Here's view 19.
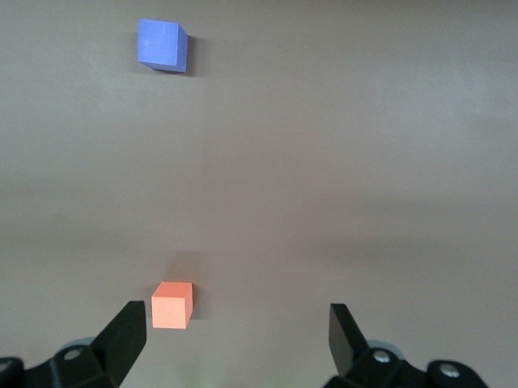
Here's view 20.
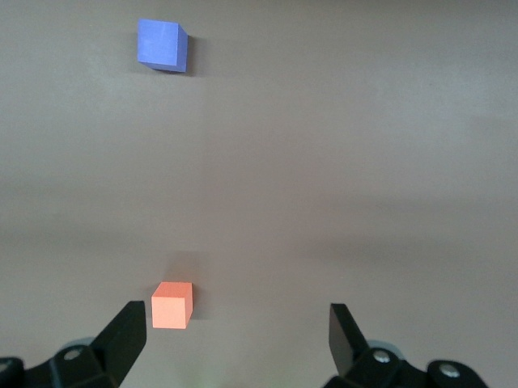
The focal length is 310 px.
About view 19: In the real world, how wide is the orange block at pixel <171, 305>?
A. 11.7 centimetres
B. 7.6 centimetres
B
